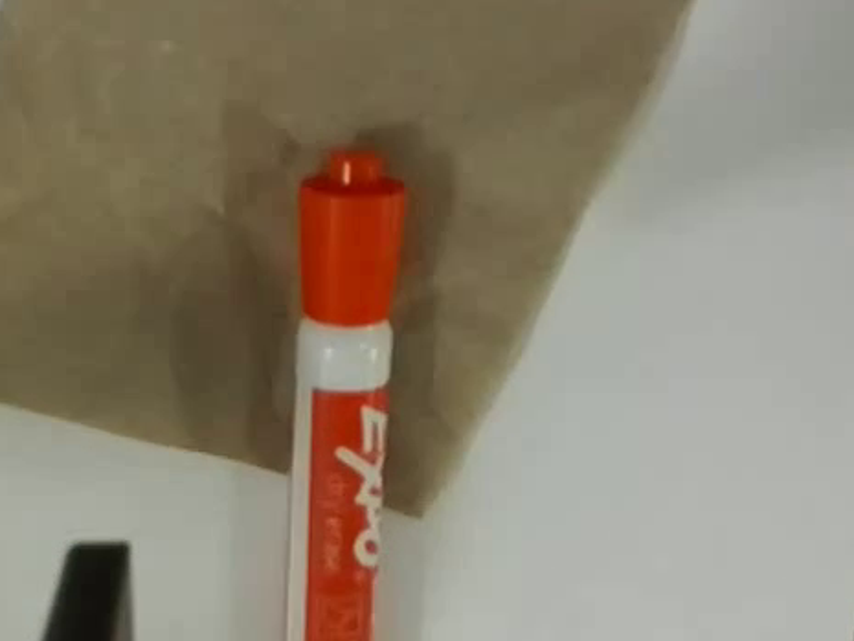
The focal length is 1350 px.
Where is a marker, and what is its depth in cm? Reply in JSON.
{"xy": [353, 201], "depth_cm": 21.7}
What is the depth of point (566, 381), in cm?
25.1
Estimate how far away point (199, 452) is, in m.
0.247
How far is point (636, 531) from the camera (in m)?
0.266
